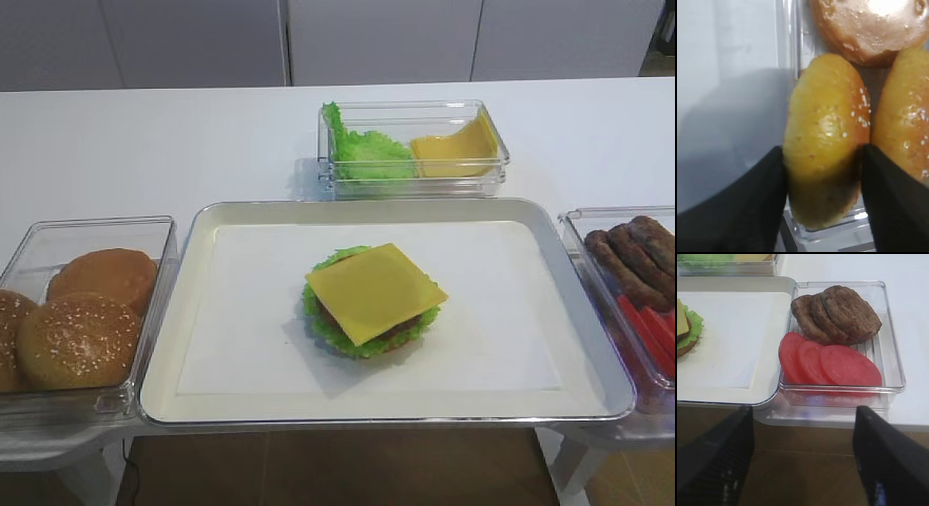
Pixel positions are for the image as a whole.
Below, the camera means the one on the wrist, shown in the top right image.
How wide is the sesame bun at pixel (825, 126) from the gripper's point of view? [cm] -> Roughly 3.3 centimeters.
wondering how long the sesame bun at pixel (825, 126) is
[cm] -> Roughly 8.5 centimeters.
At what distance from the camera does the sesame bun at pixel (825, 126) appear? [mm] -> Roughly 104 millimeters.
